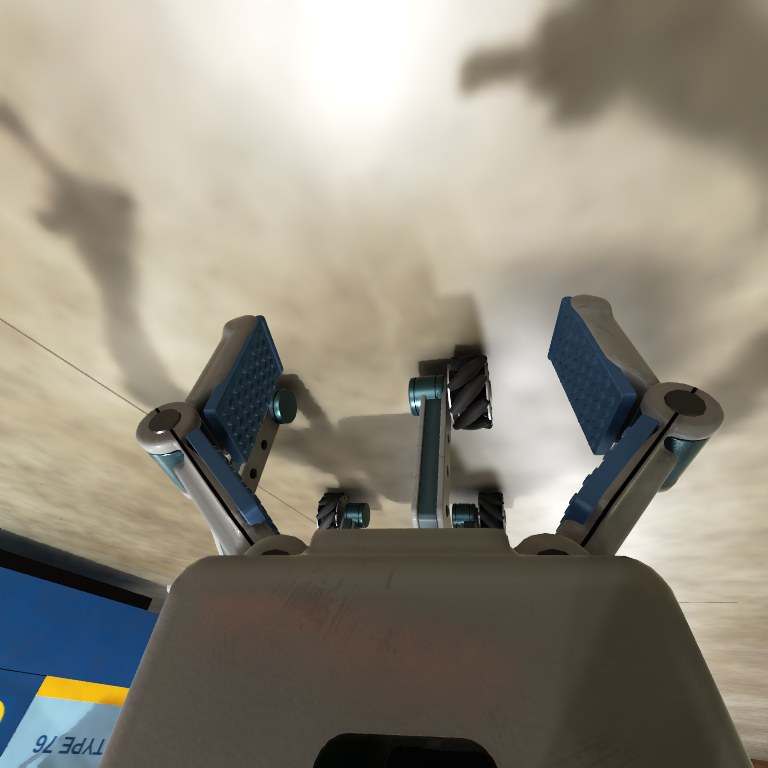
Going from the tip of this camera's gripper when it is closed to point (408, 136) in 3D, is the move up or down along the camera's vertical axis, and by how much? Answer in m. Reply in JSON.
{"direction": "up", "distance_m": 0.225}

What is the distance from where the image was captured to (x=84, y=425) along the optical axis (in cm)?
92.2

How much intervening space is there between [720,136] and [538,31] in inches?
7.52

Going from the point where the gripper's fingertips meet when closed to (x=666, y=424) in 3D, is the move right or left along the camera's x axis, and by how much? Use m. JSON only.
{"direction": "right", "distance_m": 0.052}

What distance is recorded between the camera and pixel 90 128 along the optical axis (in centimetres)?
41.3

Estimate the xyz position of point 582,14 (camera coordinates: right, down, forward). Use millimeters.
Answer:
(154, -287, 301)

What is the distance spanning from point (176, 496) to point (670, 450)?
4.432 ft

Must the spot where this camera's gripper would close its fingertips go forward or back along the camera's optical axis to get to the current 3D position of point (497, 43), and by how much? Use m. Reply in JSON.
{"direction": "forward", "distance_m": 0.185}

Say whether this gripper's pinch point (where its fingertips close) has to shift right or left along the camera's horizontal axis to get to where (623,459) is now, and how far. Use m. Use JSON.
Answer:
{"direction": "right", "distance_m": 0.039}

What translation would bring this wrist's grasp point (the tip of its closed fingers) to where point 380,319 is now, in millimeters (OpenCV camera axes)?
(-14, -76, 423)

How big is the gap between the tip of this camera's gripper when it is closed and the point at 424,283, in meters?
0.387

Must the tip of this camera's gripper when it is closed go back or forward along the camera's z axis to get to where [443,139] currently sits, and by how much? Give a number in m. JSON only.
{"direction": "forward", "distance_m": 0.243}

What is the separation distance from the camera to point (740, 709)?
9.911 ft

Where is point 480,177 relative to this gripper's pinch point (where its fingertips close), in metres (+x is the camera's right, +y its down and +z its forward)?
(0.090, -0.195, 0.264)

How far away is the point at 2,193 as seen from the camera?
19.13 inches

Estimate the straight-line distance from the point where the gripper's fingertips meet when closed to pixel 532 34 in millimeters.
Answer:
339

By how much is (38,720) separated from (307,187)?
8.248 ft

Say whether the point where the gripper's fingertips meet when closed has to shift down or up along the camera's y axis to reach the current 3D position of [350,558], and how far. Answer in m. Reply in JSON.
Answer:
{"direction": "down", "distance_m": 0.043}

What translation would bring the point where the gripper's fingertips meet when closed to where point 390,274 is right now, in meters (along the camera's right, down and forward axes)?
(-0.001, -0.124, 0.365)

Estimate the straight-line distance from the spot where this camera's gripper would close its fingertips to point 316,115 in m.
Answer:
0.351
